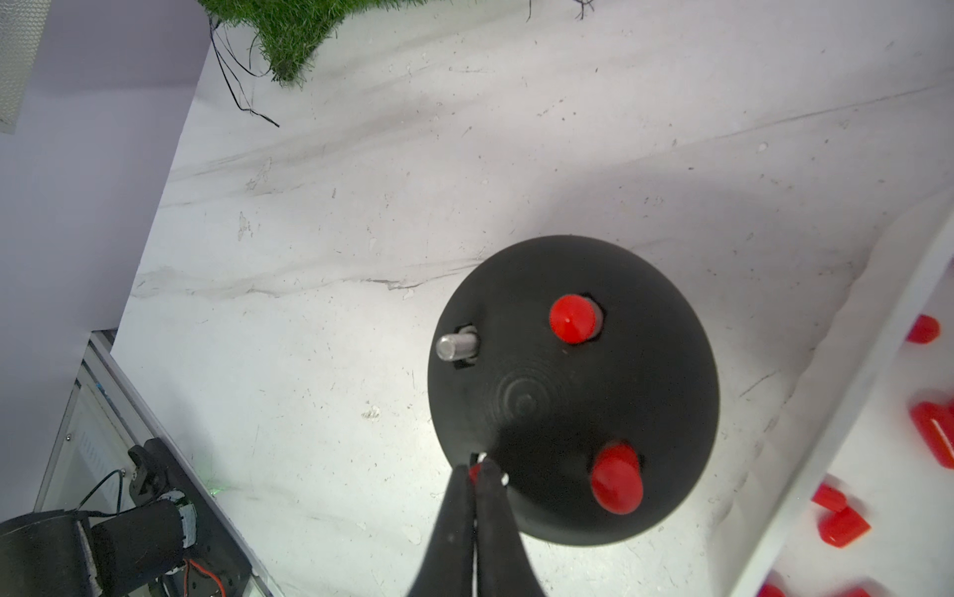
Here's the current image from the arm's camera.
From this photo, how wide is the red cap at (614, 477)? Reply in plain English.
The red cap at (614, 477) has a width of 0.012 meters.
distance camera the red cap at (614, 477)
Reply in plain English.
From where the picture was taken, the red cap at (614, 477) is about 0.083 meters away.
